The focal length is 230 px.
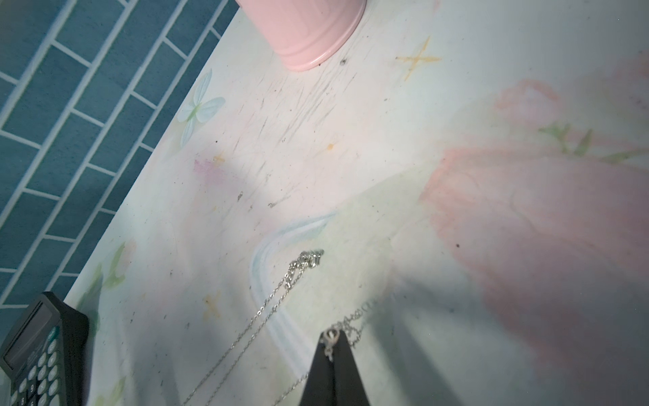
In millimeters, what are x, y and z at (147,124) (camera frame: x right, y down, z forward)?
(-298, -132, 375)

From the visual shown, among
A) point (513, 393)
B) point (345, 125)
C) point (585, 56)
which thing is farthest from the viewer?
point (345, 125)

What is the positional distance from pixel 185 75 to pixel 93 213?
0.263 m

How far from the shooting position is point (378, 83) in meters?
0.158

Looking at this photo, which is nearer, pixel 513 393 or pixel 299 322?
pixel 513 393

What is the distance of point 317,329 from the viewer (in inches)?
4.97

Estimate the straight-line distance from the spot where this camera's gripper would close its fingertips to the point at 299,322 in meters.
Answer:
0.043

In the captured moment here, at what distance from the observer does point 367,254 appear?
0.125 metres

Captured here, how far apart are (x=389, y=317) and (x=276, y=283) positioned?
7.5cm

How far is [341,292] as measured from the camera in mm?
126

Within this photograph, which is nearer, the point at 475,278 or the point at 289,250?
the point at 475,278

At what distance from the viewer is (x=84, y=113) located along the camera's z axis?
12.74 inches

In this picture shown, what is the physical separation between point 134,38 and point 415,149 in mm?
427

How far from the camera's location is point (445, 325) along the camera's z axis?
0.321ft

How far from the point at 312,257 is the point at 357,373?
0.076 meters

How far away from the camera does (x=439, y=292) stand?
10.3 cm

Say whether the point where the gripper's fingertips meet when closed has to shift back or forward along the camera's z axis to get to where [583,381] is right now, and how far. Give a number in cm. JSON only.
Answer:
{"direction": "back", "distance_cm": 2.1}

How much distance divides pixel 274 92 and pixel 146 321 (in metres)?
0.236

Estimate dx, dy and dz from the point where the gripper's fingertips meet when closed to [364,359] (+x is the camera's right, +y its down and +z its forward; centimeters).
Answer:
(1.7, 1.6, 1.4)

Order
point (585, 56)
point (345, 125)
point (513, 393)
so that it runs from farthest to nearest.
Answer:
point (345, 125) → point (585, 56) → point (513, 393)

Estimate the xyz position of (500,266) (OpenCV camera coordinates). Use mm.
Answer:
(72, 22, 95)

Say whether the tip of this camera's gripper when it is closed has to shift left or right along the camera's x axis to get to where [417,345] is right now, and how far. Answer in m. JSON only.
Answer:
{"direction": "right", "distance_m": 0.039}

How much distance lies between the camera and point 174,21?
34.4 centimetres

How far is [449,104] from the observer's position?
127 millimetres

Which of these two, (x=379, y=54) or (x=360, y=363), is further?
(x=379, y=54)

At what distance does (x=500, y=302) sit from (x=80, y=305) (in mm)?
461

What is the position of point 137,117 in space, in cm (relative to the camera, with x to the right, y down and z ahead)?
(-30.3, -13.8, 36.3)
